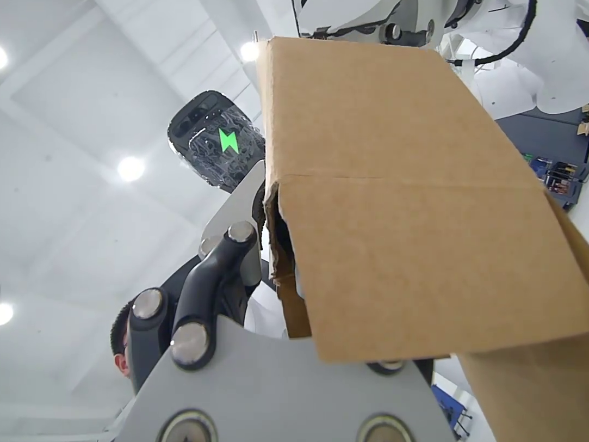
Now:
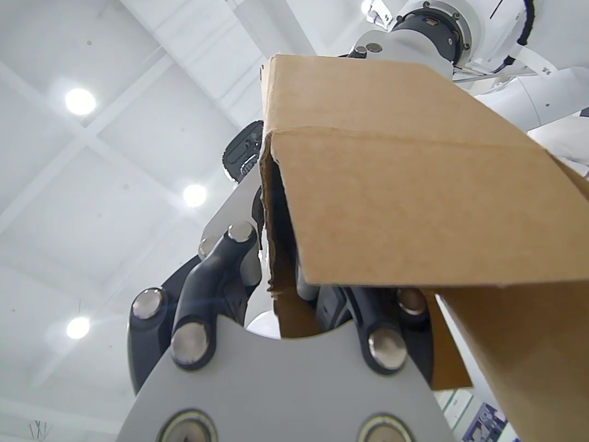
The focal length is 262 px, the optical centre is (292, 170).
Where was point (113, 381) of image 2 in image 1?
[46, 366]
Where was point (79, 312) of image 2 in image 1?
[0, 297]
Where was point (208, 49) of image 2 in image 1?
[147, 6]
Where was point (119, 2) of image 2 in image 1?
out of view
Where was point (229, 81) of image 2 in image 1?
[172, 44]
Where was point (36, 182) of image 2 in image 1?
out of view
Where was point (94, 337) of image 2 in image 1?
[20, 322]
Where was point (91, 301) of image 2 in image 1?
[13, 285]
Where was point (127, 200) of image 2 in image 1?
[50, 173]
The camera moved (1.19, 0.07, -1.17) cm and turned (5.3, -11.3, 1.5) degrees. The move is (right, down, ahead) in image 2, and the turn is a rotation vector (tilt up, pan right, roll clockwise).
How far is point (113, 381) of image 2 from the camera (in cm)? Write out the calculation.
Same point in image 1: (46, 366)
Lens distortion: too large to triangulate
Estimated depth ~ 469.1 cm
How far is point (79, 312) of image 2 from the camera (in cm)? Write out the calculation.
Same point in image 1: (0, 297)
Lens distortion: too large to triangulate
Estimated depth ~ 400.3 cm
